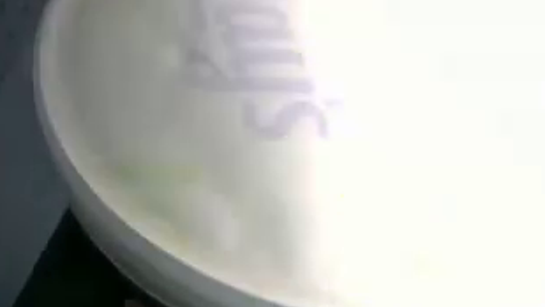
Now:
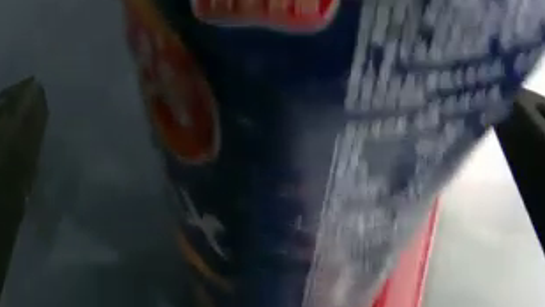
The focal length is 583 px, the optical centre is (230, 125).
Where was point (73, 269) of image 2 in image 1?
out of view
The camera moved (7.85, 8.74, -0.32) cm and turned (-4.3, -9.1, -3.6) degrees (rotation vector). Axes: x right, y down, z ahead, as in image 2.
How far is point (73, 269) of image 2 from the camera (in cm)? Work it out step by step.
Same point in image 1: out of view, so can't triangulate
Depth ≈ 23.2 cm
